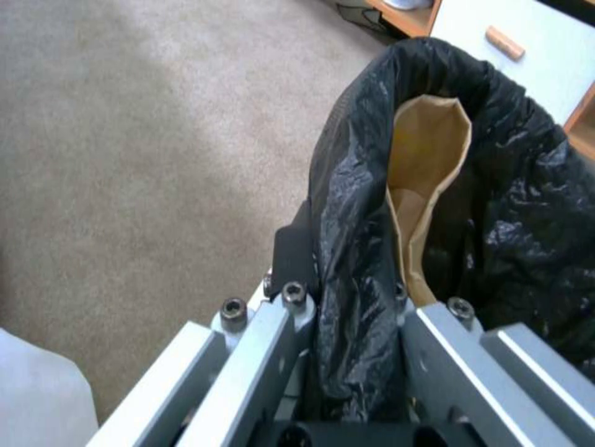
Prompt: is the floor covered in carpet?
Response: yes, the floor is carpeted.

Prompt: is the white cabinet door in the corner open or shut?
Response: it looks shut

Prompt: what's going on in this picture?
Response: a robot gripper has its fingers on either side of the rim of a bin lined with a black plastic bag, with brown paper inside and a carpeted floor around it.

Prompt: Can you tell how far the point at (x=458, y=213) is from the camera (m)?
Response: 0.213 m

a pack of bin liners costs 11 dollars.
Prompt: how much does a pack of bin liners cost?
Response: a pack of bin liners costs 11 dollars.

Prompt: Quick sanity check: the bin at (x=527, y=204) more than 0.35 m out from the camera? Answer yes or no.
Response: no

